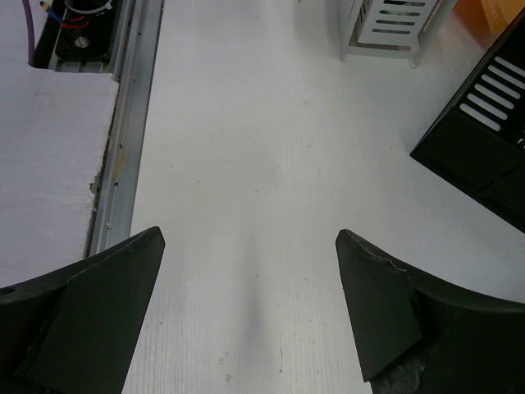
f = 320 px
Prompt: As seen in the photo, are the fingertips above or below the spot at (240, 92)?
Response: In the photo, the fingertips are below the spot at (240, 92).

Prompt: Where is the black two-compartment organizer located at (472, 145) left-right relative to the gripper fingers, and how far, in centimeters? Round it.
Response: Something like 22 centimeters to the right.

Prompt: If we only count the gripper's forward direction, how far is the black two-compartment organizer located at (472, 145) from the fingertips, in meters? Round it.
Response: 0.17 meters along the approach axis.

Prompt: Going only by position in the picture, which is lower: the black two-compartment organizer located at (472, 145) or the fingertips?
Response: In the picture, the fingertips appear lower than the black two-compartment organizer located at (472, 145).

